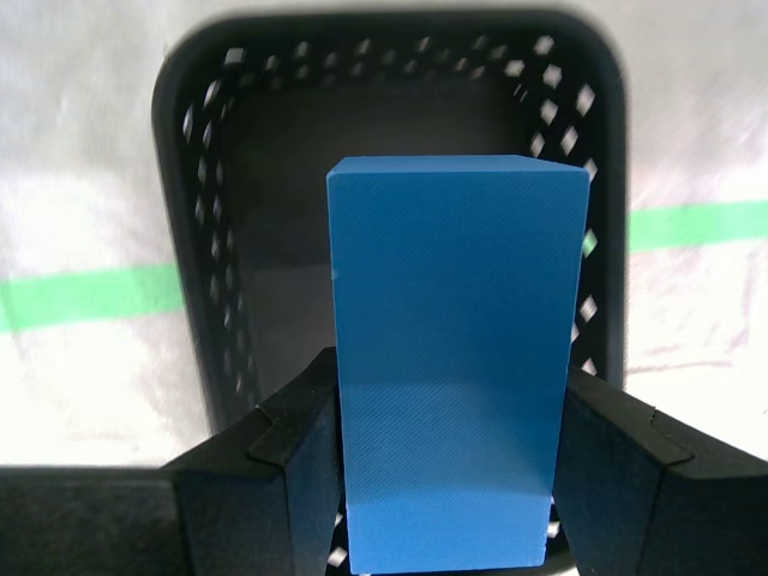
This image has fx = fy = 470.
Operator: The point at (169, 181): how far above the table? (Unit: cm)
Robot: 5.6 cm
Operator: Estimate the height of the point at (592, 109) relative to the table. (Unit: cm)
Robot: 4.7 cm
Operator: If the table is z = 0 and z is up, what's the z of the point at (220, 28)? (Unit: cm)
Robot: 5.5 cm
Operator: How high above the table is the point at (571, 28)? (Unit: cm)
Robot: 5.5 cm
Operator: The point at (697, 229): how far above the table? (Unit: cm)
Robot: 0.0 cm
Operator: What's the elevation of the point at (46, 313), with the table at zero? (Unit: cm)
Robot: 0.0 cm
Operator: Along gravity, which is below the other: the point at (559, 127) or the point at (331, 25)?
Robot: The point at (559, 127)
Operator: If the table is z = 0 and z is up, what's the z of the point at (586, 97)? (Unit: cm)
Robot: 4.5 cm
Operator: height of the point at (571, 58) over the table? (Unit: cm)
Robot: 4.6 cm
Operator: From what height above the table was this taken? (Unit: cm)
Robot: 19.3 cm
